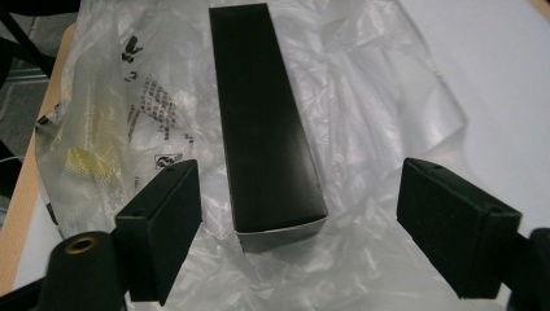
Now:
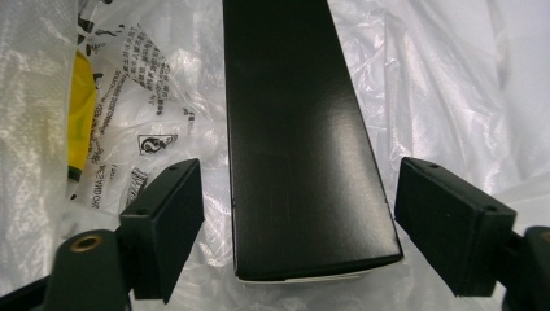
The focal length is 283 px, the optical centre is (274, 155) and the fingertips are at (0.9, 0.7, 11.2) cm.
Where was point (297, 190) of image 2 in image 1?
[268, 182]
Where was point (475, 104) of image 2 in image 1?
[388, 125]
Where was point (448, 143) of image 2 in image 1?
[374, 152]
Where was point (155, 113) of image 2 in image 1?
[163, 138]
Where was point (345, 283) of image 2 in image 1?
[303, 247]
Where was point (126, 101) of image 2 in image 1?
[140, 130]
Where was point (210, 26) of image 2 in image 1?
[201, 71]
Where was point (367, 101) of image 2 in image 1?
[318, 124]
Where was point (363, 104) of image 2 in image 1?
[316, 126]
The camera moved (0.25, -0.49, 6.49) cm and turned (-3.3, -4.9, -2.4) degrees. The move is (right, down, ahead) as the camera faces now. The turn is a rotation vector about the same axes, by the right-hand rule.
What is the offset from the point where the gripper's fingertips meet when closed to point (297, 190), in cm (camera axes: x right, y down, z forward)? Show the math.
In image 1: (268, 182)
Lens distortion: small
With the camera's turn undone = (268, 182) rotated by (3.3, 4.9, 2.4) degrees = (291, 166)
Shift in y = 166 − 190 = -24 px
Pixels from centre = 166 − 155 = 11 px
Depth = (focal length × move down − pixels from centre × move ahead) ÷ shift = (283 × (-0.49) − 11 × 6.49) ÷ (-24) = (-138.67 − 71.39) ÷ (-24) = -210.06 ÷ (-24) = 8.8 cm
Right of the camera = (x − centre x) × depth ÷ focal length = (297 − 274) × 8.8 ÷ 283 = 0.7 cm
Down from the camera = (y − centre y) × depth ÷ focal length = (190 − 155) × 8.8 ÷ 283 = 1.1 cm
From the fingertips = (right, down, depth) − fingertips = (0.7, 1.1, 8.8) − (0.9, 0.7, 11.2) = (-0.2, 0.4, -2.4) cm
Between the fingers? maybe
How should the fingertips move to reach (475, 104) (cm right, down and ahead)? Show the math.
In image 1: (388, 125)
Lens distortion: small
With the camera's turn undone = (388, 125) rotated by (3.3, 4.9, 2.4) degrees = (420, 112)
Shift in x = 420 − 475 = -55 px
Pixels from centre = 420 − 274 = 146 px
Depth = (focal length × move right − pixels from centre × move ahead) ÷ shift = (283 × 0.25 − 146 × 6.49) ÷ (-55) = (70.75 − 947.54) ÷ (-55) = -876.79 ÷ (-55) = 15.9 cm
Right of the camera = (x − centre x) × depth ÷ focal length = (475 − 274) × 15.9 ÷ 283 = 11.3 cm
Down from the camera = (y − centre y) × depth ÷ focal length = (104 − 155) × 15.9 ÷ 283 = -2.9 cm
From the fingertips = (right, down, depth) − fingertips = (11.3, -2.9, 15.9) − (0.9, 0.7, 11.2) = (10.4, -3.6, 4.7) cm
Between the fingers? no
